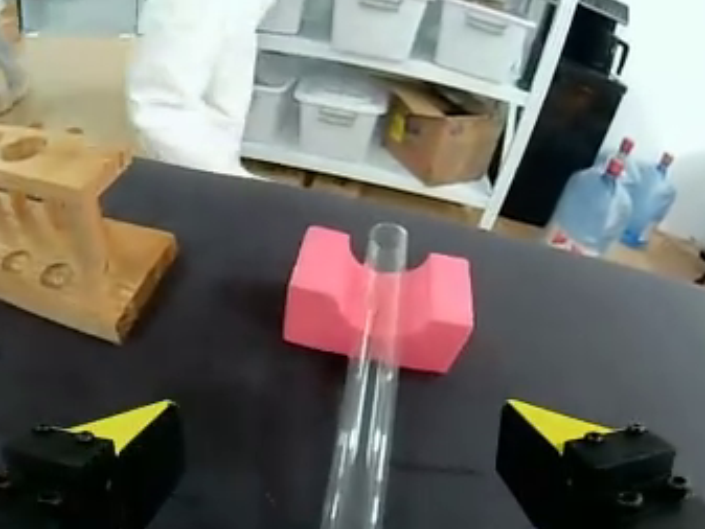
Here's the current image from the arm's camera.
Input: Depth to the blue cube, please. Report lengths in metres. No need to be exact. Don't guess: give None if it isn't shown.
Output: None
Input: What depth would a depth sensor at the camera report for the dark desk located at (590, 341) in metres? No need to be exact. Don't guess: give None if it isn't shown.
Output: ~0.24 meters.
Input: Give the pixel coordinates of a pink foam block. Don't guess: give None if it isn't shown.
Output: (436, 318)
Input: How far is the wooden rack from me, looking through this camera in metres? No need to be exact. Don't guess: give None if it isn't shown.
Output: ~0.20 meters.
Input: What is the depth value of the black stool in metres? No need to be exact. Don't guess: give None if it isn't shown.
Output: None
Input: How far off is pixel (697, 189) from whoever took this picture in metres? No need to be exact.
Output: ~1.79 meters.
